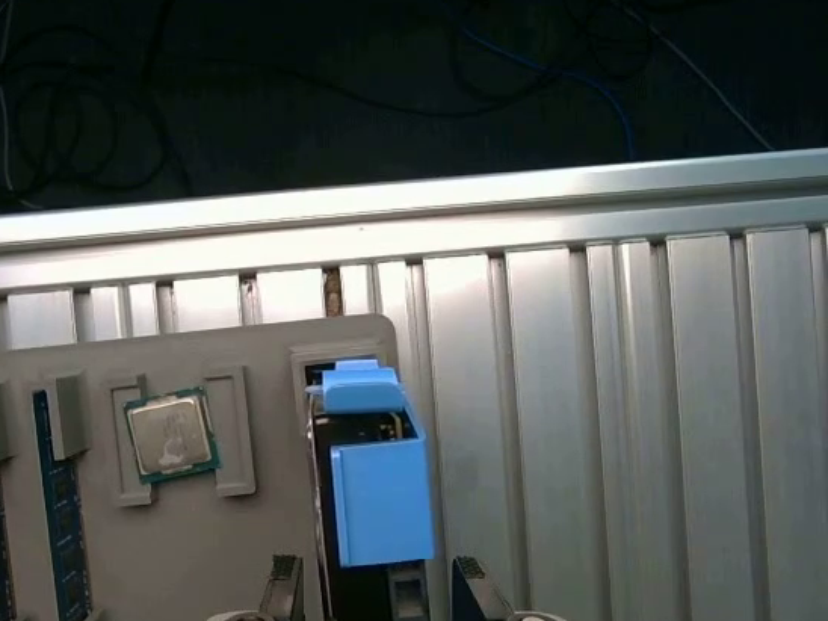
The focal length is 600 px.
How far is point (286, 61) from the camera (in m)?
1.10
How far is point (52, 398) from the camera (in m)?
0.25
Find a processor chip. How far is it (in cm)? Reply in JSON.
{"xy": [171, 432], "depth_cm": 26.5}
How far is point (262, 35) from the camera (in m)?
1.10
